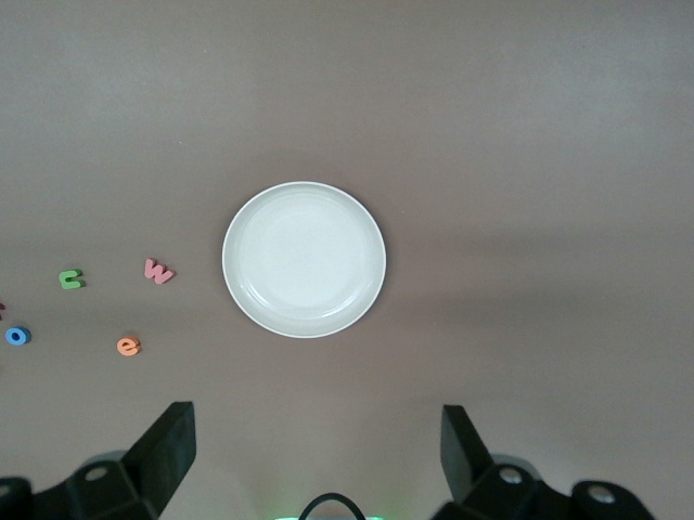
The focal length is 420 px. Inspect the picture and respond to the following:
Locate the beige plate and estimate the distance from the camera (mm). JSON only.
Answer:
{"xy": [305, 257], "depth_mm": 527}

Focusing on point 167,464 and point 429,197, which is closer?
point 167,464

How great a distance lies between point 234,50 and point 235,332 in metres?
0.34

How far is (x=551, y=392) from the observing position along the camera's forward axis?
1.941 ft

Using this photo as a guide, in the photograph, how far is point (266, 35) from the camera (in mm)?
463

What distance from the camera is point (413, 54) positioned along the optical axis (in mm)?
472

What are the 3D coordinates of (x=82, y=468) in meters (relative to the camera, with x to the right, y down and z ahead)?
(-0.068, 0.053, 0.106)

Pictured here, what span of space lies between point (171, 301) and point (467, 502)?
0.52 m

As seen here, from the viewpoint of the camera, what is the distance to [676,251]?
21.31 inches

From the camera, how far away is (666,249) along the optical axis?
1.772 feet

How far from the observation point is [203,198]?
0.51 m

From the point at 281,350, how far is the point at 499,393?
1.023 feet

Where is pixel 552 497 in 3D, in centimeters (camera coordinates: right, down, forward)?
(5.0, 5.9, 10.3)

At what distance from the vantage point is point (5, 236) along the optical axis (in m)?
0.52

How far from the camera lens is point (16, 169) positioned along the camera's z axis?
495mm

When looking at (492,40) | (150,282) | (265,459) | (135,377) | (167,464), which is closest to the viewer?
(167,464)

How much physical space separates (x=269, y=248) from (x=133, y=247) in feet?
0.56

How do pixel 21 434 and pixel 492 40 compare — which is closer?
pixel 492 40
